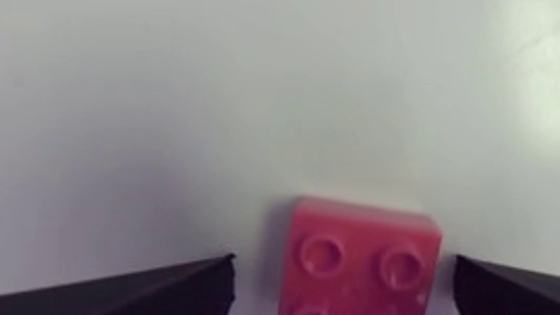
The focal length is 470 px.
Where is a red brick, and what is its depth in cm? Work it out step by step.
Location: (359, 278)
Opposite edges: (281, 266), (431, 291)
Apparent size = sqrt((431 - 281)**2 + (291 - 266)**2) = 152 px
Physical size ~ 3.2 cm
Depth = focal length * physical size / apparent size = 470 * 3.2 / 152 = 9.9 cm
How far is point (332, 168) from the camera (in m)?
0.114
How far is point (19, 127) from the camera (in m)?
0.115
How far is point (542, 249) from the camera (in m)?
0.115
